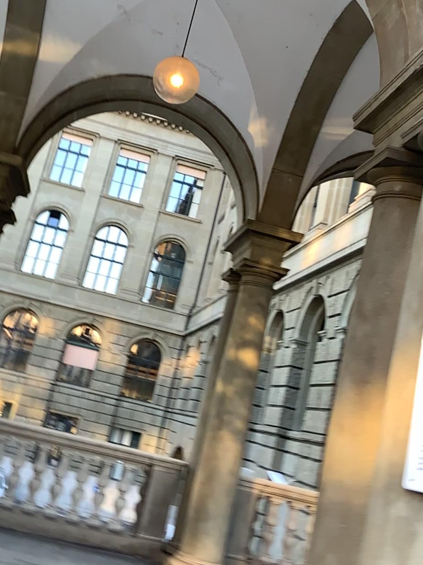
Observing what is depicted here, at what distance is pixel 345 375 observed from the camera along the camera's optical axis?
4.02 m

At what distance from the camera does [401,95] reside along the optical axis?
4028mm

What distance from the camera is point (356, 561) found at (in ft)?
10.7

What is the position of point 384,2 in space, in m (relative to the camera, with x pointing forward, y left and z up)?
(4.42, -1.07, 1.73)

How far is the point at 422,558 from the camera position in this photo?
10.3 feet

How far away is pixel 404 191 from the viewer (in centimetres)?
398

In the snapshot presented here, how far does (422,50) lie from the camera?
12.3 ft

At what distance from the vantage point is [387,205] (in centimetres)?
397

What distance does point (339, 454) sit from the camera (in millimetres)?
3935

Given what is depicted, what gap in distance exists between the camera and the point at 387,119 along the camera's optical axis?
4.01m

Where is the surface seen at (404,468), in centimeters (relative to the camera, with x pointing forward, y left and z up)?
(317, -81, -77)

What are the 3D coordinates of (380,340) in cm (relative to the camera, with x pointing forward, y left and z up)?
(379, -86, -29)
